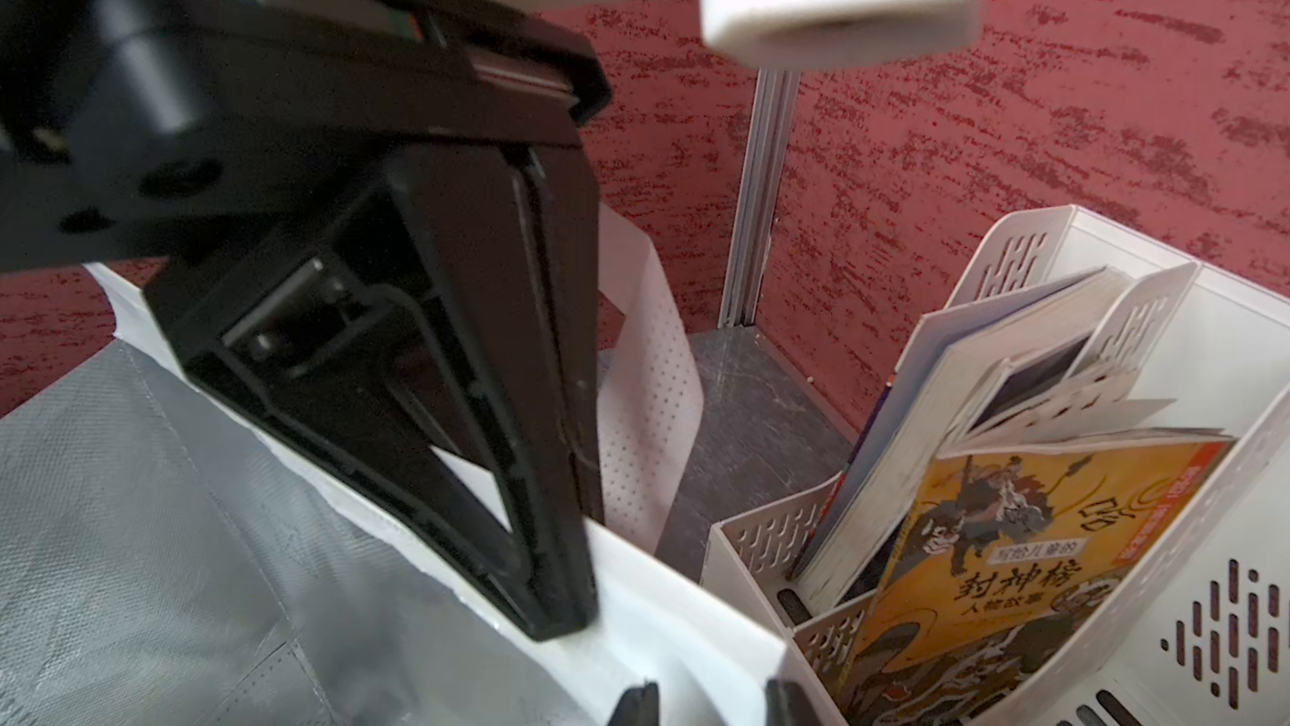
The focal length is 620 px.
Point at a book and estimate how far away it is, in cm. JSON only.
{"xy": [1053, 322], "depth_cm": 33.0}
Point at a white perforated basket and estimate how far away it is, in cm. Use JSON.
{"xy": [1168, 714], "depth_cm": 41.2}
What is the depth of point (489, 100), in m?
0.10
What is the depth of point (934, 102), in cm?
51.5
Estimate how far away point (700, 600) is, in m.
0.10
